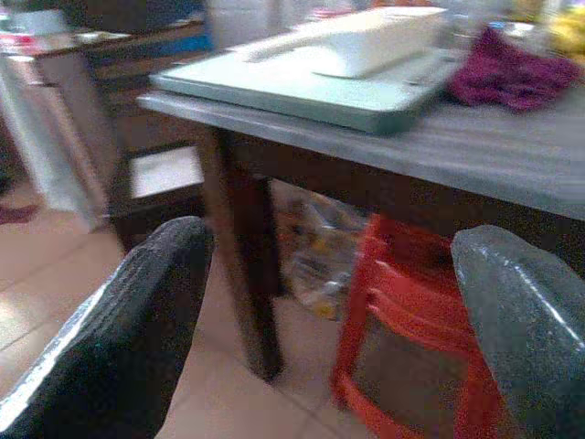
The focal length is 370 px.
I want to know how far the spot @ <366, 41> is from the camera. Use cm. Tell me briefly. -> Estimated at 39.0 centimetres.
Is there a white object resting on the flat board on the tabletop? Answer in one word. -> Yes
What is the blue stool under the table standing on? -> The stool is red, on a tiled floor
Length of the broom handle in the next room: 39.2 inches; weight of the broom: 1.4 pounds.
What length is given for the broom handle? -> 39.2 inches
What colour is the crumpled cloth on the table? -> Dark purple
